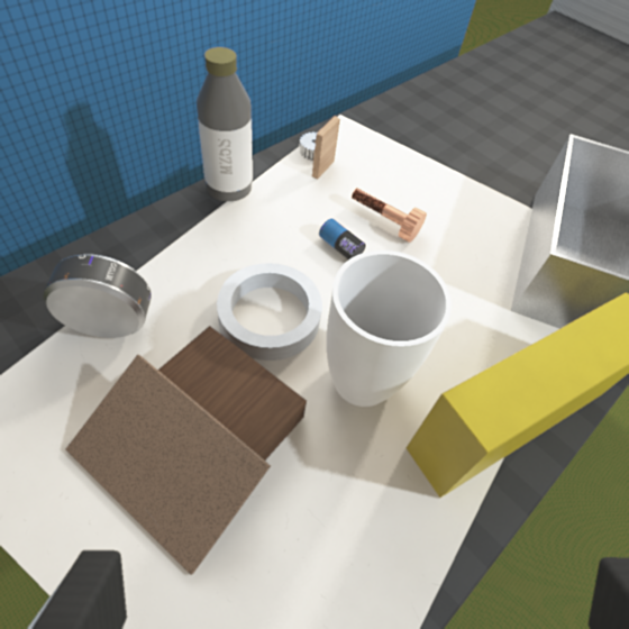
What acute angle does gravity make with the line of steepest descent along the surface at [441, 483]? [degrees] 0 deg
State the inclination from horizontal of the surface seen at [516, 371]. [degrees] 0 deg
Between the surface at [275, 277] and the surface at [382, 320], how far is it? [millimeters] 126 millimeters
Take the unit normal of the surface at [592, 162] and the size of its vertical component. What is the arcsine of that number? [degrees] 0 deg
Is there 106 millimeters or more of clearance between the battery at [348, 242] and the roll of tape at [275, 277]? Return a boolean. false
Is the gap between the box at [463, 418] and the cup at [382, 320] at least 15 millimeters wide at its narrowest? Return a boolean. true
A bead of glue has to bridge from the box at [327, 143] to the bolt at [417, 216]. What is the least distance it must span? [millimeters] 59 millimeters
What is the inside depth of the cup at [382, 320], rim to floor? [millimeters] 127 millimeters
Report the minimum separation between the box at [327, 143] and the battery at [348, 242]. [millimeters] 90 millimeters
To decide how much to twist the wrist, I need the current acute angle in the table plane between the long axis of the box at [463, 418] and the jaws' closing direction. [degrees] 31 deg
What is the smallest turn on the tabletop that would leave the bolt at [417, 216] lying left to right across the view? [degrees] 36 deg
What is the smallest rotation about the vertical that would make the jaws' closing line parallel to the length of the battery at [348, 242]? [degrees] 45 deg
